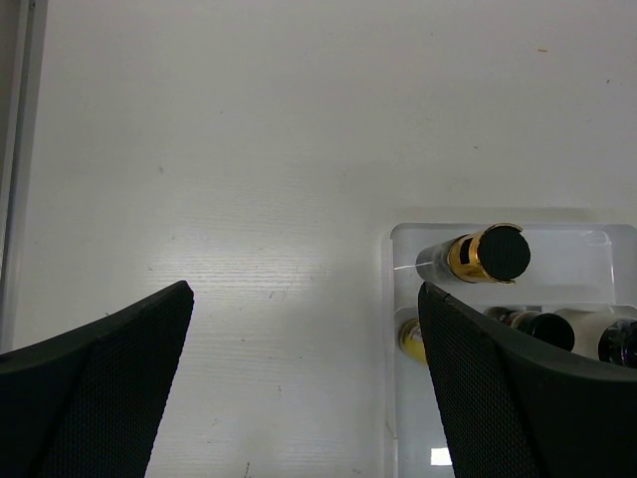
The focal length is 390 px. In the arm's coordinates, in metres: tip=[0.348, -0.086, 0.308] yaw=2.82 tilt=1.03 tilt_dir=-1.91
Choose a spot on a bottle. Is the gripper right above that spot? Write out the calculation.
Bottle: pixel (494, 254)
Where the gripper would land: (306, 296)
Offset right in the picture ≈ 0.132 m
Offset up in the picture ≈ 0.028 m
Picture right, in the arm's axes = (cos(yaw), sin(yaw)) = (cos(2.82), sin(2.82)) = (-0.949, 0.316)
Picture up, in the arm's axes = (-sin(yaw), cos(yaw)) = (-0.316, -0.949)
Move = offset right × picture right + offset up × picture up = 0.132 × (-0.949, 0.316) + 0.028 × (-0.316, -0.949) = (-0.134, 0.015) m
Target = tip + move = (0.348, -0.086) + (-0.134, 0.015) = (0.214, -0.071) m
Distance to move = √((-0.134)² + 0.015²) = 0.135 m
Lined up (within 0.02 m)? 0.135 ≥ 0.02, so no
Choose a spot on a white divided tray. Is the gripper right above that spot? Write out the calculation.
White divided tray: pixel (582, 268)
Where the gripper would land: (306, 296)
Offset right in the picture ≈ 0.316 m
Offset up in the picture ≈ 0.033 m
Picture right, in the arm's axes = (cos(yaw), sin(yaw)) = (cos(2.82), sin(2.82)) = (-0.949, 0.316)
Picture up, in the arm's axes = (-sin(yaw), cos(yaw)) = (-0.316, -0.949)
Move = offset right × picture right + offset up × picture up = 0.316 × (-0.949, 0.316) + 0.033 × (-0.316, -0.949) = (-0.310, 0.069) m
Target = tip + move = (0.348, -0.086) + (-0.310, 0.069) = (0.038, -0.017) m
Distance to move = √((-0.310)² + 0.069²) = 0.318 m
Lined up (within 0.02 m)? 0.318 ≥ 0.02, so no
